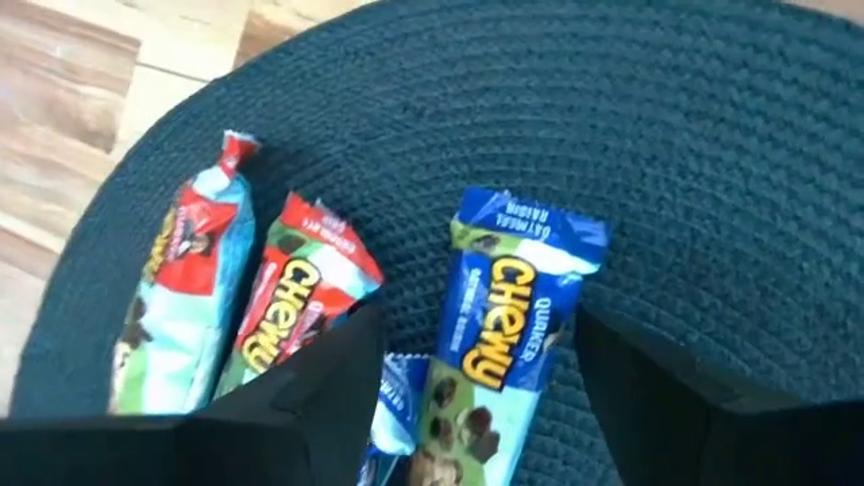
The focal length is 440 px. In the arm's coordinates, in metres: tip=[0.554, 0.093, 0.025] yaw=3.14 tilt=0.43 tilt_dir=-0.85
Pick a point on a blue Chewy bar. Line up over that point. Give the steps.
Blue Chewy bar: at (506, 324)
Spot straight below the gripper: (485, 312)
Gap right in the image ≈ 0.005 m
Gap up in the image ≈ -0.003 m
Image right, in the arm's axes = (cos(yaw), sin(yaw)) = (cos(3.14), sin(3.14)) = (-1.000, 0.002)
Image up, in the arm's axes = (-sin(yaw), cos(yaw)) = (-0.002, -1.000)
Move = gap right · image right + gap up · image up = 0.005 · (-1.000, 0.002) + (-0.003) · (-0.002, -1.000) = (-0.005, 0.003) m
New position = tip + move = (0.554, 0.093) + (-0.005, 0.003) = (0.549, 0.096) m
Distance to move = √((-0.005)² + 0.003²) = 0.006 m
Already lined up (within 0.02 m)? 0.006 < 0.02, so yes
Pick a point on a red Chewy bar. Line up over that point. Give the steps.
Red Chewy bar: at (290, 317)
Spot straight below the gripper: (485, 312)
Gap right in the image ≈ -0.058 m
Gap up in the image ≈ -0.005 m
Image right, in the arm's axes = (cos(yaw), sin(yaw)) = (cos(3.14), sin(3.14)) = (-1.000, 0.002)
Image up, in the arm's axes = (-sin(yaw), cos(yaw)) = (-0.002, -1.000)
Move = gap right · image right + gap up · image up = -0.058 · (-1.000, 0.002) + (-0.005) · (-0.002, -1.000) = (0.058, 0.005) m
New position = tip + move = (0.554, 0.093) + (0.058, 0.005) = (0.612, 0.098) m
Distance to move = √(0.058² + 0.005²) = 0.058 m
Already lined up (within 0.02 m)? 0.058 ≥ 0.02, so no
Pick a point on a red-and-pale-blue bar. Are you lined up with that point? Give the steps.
Red-and-pale-blue bar: at (182, 289)
Spot straight below the gripper: (485, 312)
Gap right in the image ≈ -0.096 m
Gap up in the image ≈ 0.002 m
Image right, in the arm's axes = (cos(yaw), sin(yaw)) = (cos(3.14), sin(3.14)) = (-1.000, 0.002)
Image up, in the arm's axes = (-sin(yaw), cos(yaw)) = (-0.002, -1.000)
Move = gap right · image right + gap up · image up = -0.096 · (-1.000, 0.002) + 0.002 · (-0.002, -1.000) = (0.096, -0.002) m
New position = tip + move = (0.554, 0.093) + (0.096, -0.002) = (0.650, 0.091) m
Distance to move = √(0.096² + (-0.002)²) = 0.096 m
Lined up (within 0.02 m)? 0.096 ≥ 0.02, so no
